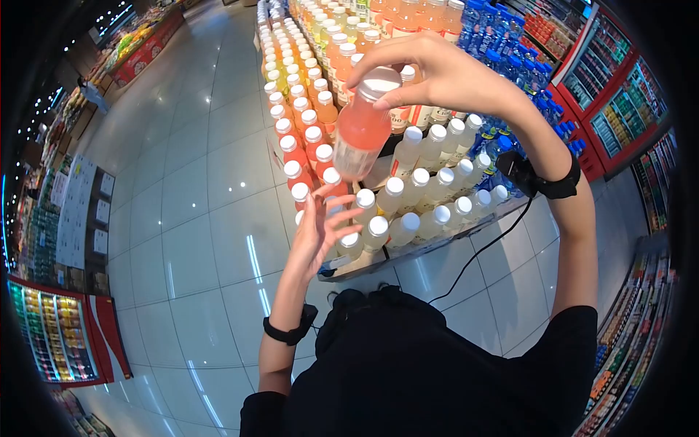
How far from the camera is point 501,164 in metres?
0.20

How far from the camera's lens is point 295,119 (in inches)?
25.73

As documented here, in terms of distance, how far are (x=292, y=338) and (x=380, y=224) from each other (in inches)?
10.79

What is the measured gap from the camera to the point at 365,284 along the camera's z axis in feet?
4.50

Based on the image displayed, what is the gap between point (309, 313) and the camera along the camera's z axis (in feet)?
1.23

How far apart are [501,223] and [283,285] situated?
1.93 m

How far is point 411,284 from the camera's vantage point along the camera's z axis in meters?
1.47

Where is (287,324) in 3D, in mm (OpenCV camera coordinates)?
(-89, 166, 320)

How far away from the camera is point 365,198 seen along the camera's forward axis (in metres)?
0.47

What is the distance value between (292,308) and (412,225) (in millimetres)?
287

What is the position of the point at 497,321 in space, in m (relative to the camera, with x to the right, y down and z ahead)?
(1.189, 0.785, 1.299)

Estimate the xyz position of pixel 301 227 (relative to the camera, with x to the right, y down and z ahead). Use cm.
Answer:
(-5.8, 1.2, 30.8)

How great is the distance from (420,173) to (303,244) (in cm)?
31.6

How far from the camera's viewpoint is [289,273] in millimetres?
305

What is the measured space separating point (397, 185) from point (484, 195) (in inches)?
8.84

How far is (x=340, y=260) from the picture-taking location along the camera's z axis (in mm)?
484

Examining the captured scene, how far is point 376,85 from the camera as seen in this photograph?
16.5 cm

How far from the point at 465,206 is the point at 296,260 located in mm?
383
